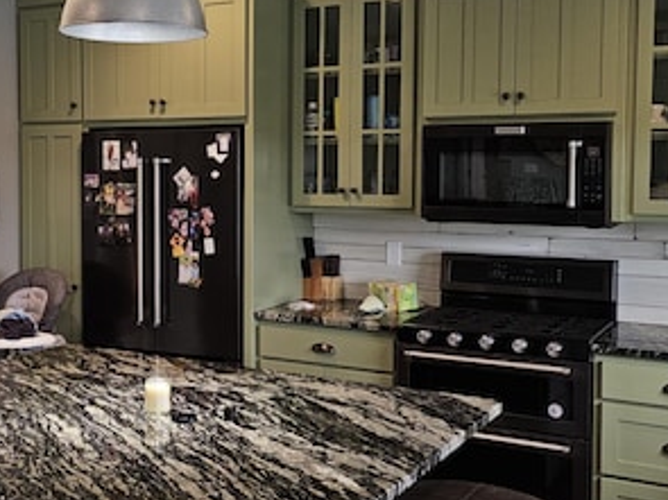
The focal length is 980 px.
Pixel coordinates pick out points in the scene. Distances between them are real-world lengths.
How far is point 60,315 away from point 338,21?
6.17 feet

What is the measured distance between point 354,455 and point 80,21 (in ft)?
3.86

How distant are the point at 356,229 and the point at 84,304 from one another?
1315 millimetres

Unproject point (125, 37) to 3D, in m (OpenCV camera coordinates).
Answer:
(-0.57, -0.59, 2.63)

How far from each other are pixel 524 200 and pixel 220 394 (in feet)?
6.16

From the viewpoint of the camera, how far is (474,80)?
399cm

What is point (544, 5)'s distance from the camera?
3857 millimetres

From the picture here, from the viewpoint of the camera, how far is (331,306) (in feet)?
14.6

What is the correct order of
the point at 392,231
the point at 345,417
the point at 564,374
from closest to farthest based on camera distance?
1. the point at 345,417
2. the point at 564,374
3. the point at 392,231

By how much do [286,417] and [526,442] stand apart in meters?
1.64

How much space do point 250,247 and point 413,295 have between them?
740 millimetres

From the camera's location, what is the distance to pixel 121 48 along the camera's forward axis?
4341 millimetres

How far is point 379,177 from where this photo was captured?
4.26 metres

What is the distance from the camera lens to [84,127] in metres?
4.42

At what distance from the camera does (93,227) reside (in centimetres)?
439

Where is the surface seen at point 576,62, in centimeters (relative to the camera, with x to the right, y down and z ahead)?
(91, -72, 383)

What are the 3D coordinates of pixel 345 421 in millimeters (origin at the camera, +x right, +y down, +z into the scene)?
(22, 400, 2320)

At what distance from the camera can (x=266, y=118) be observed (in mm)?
4172

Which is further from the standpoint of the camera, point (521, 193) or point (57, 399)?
point (521, 193)

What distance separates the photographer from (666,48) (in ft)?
12.3

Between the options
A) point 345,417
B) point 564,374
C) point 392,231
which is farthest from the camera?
point 392,231

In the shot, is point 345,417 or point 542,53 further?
point 542,53

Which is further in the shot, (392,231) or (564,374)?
(392,231)
